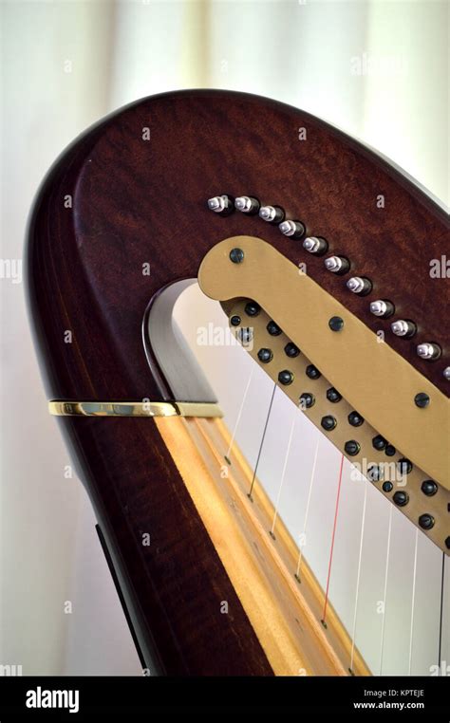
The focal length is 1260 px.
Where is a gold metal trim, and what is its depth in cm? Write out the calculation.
Location: (134, 409)
Edges: (48, 407), (221, 411)
Apparent span = sqrt((221 - 48)^2 + (411 - 407)^2) = 173 px
Physical span: about 14.4 cm
Depth = focal length * physical span / apparent span = 1260 * 14.4 / 173 = 104.9 cm
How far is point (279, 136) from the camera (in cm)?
96.9
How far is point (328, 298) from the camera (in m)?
0.94
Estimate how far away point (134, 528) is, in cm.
103.2
